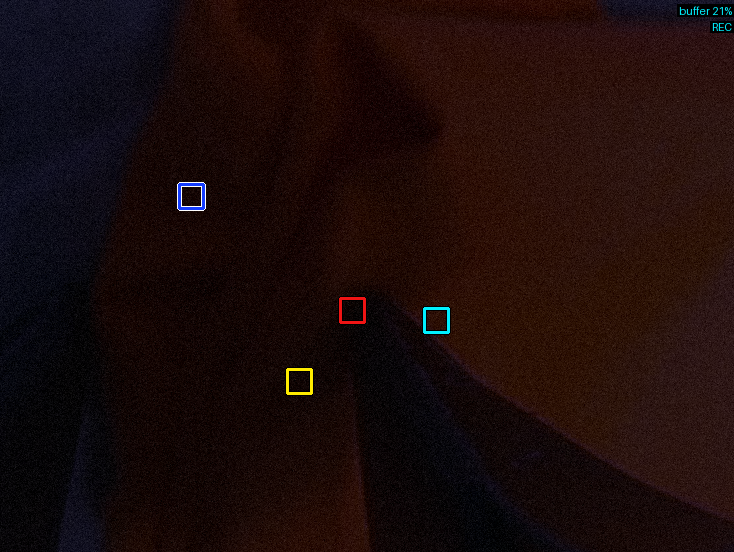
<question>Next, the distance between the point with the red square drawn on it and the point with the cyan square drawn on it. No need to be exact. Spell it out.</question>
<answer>twenty millimetres</answer>
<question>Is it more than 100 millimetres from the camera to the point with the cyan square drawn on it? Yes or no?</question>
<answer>yes</answer>
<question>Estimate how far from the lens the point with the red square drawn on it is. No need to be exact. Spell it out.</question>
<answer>one hundred forty-four millimetres</answer>
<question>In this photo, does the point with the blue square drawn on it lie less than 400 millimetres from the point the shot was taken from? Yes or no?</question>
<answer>yes</answer>
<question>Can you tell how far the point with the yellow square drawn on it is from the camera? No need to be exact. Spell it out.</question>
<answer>one hundred forty-six millimetres</answer>
